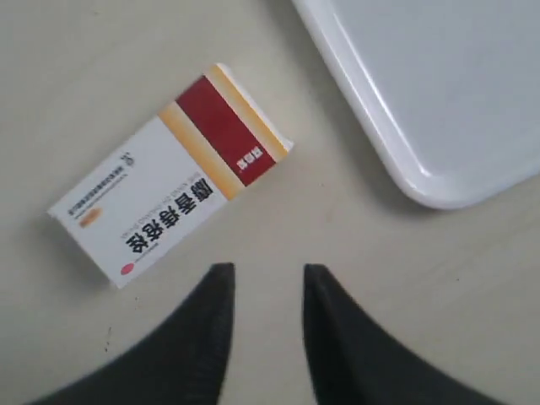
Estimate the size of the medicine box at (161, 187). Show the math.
Actual size ≈ 12.5 cm
Edge pixels: (86, 253), (256, 104)
Apparent size = √((256 − 86)² + (253 − 104)²) = 226 px
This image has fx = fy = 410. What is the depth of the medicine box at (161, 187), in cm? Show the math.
Distance from the camera = focal length × actual size / apparent size = 410 × 12.5 / 226 = 22.7 cm
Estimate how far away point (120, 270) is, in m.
0.232
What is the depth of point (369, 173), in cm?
23.7
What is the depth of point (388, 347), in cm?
7.6
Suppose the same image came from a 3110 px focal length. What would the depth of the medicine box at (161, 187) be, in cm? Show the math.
Distance from the camera = focal length × actual size / apparent size = 3110 × 12.5 / 226 = 172.0 cm
